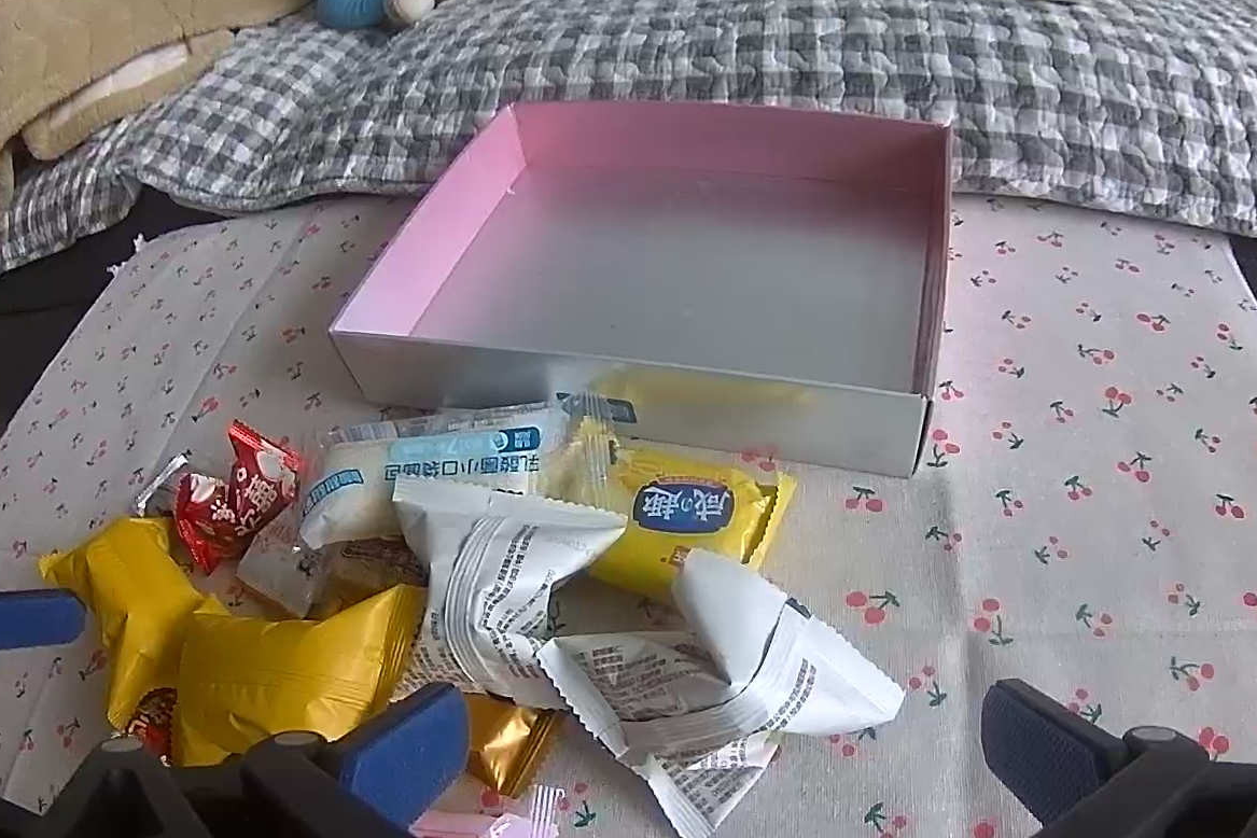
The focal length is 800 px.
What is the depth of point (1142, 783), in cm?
7.5
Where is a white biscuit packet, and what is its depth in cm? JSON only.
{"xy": [494, 554], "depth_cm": 23.2}
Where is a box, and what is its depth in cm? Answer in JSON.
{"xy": [740, 273], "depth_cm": 37.9}
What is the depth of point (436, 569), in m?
0.224
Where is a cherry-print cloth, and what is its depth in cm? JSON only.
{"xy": [1122, 520], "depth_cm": 28.3}
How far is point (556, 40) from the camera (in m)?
0.467
